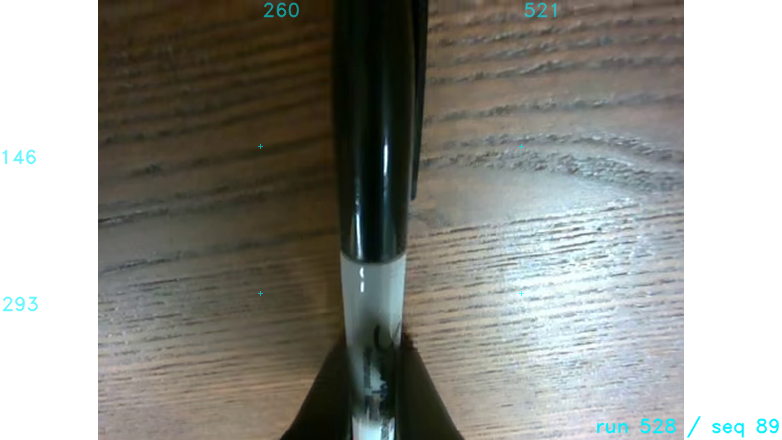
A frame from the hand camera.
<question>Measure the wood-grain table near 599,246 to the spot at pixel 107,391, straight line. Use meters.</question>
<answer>0.125 meters</answer>
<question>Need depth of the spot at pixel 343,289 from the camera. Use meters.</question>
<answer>0.080 meters</answer>
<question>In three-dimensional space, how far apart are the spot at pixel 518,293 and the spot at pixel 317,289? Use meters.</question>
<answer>0.045 meters</answer>
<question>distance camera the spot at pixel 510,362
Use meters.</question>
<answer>0.099 meters</answer>
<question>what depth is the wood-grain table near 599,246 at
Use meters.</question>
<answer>0.084 meters</answer>
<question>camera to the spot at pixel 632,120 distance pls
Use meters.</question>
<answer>0.072 meters</answer>
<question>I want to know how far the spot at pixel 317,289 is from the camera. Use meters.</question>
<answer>0.087 meters</answer>
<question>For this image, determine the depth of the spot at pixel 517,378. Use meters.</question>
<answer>0.102 meters</answer>
